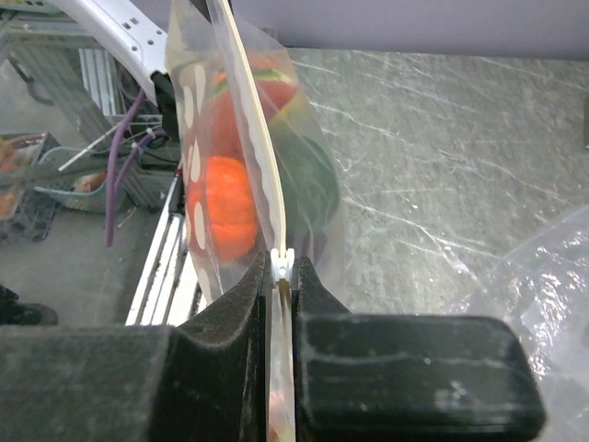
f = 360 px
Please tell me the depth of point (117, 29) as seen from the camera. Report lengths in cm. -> 39 cm
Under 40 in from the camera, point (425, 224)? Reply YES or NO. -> YES
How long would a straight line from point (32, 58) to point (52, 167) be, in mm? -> 241 mm
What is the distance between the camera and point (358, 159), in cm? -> 51 cm
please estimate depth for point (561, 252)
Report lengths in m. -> 0.43 m
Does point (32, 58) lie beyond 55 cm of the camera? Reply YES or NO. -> YES
